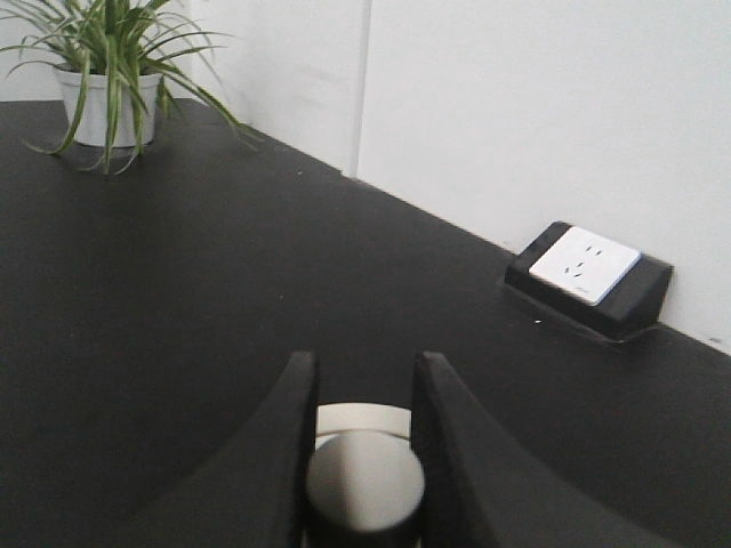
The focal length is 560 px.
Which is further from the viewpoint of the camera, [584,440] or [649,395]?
[649,395]

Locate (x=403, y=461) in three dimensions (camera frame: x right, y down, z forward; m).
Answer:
(0.006, 0.037, 0.100)

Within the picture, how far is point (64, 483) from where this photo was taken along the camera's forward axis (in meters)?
0.35

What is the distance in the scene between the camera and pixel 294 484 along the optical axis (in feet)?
0.25

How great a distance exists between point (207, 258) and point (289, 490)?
0.62m

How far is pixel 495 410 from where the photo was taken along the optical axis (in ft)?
1.51

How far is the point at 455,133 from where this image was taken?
81.6 centimetres

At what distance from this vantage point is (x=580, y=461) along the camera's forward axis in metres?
0.41

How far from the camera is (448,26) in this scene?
30.96 inches

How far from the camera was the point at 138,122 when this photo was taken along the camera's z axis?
37.98 inches

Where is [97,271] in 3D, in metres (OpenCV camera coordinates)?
(-0.294, 0.018, 0.609)

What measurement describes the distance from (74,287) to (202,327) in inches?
6.04

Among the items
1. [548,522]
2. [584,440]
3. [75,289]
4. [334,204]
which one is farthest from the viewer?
[334,204]

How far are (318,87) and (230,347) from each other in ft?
2.28

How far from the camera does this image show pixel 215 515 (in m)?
0.07

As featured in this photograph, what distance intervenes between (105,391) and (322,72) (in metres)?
0.77

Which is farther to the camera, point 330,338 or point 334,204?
point 334,204

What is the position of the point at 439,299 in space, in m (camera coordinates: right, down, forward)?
(0.078, 0.050, 0.622)

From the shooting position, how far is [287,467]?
79mm

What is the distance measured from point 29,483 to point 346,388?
228 millimetres

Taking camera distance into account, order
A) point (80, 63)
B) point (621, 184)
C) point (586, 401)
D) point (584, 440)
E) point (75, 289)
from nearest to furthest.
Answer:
point (584, 440)
point (586, 401)
point (75, 289)
point (621, 184)
point (80, 63)

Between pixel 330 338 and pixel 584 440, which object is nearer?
pixel 584 440

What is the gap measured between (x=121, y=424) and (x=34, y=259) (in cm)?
30.8
